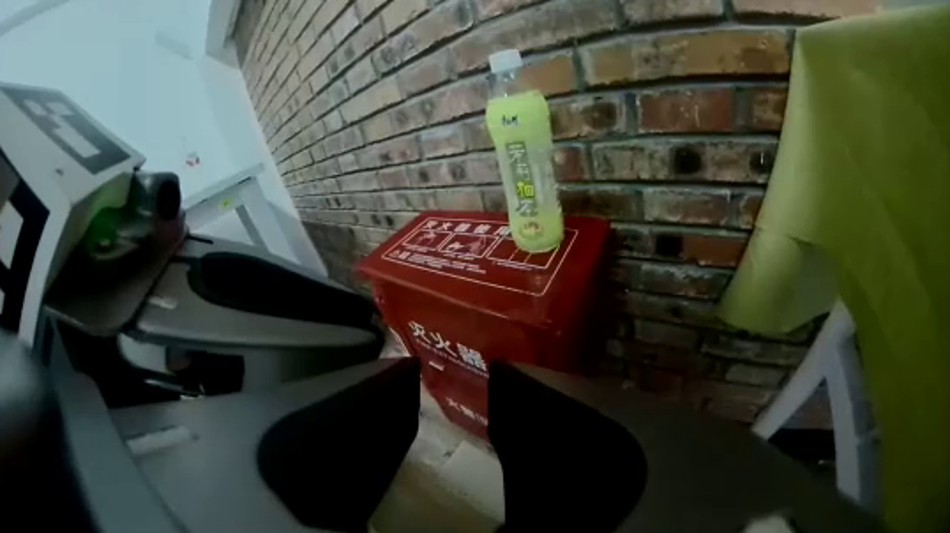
**Question:** Length of the straight line joining the lid @ column 463, row 258 and the red plastic fire extinguisher box @ column 467, row 299? Tell me briefly.
**Answer:** Approximately 7.8 cm.

**Question:** How wide do my fingers need to spread to hold the yellow-green drink bottle? Tell me briefly.
**Answer:** roughly 5.4 cm

**Question:** As seen in the photo, which lies farther from the camera: the lid @ column 463, row 258 or the yellow-green drink bottle? Tell me briefly.
**Answer:** I think the lid.

